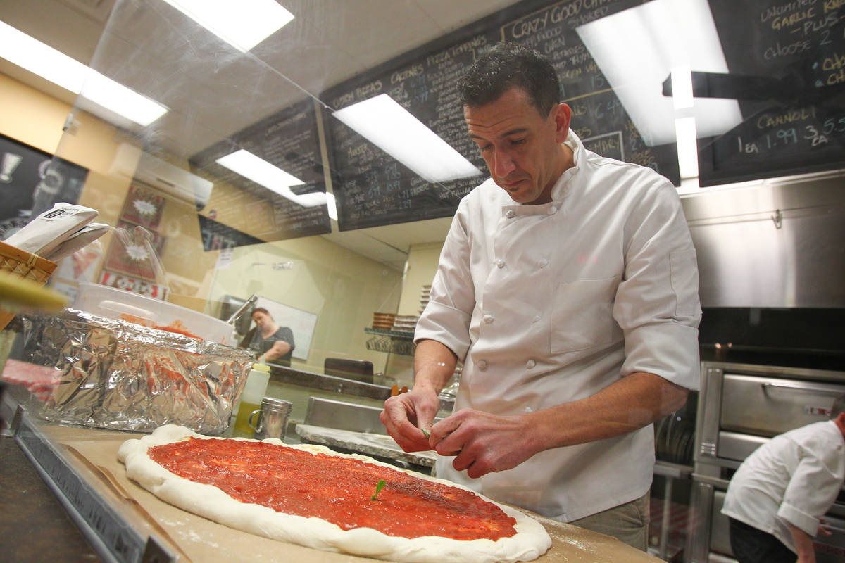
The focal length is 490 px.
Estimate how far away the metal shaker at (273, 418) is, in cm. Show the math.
Opposite edges: (266, 396), (266, 438)
Physical span ≈ 13.4 cm
Span in pixels = 438 − 396 = 42 px
Depth = focal length × physical span ÷ span in pixels = 490 × 13.4 ÷ 42 = 156.3 cm
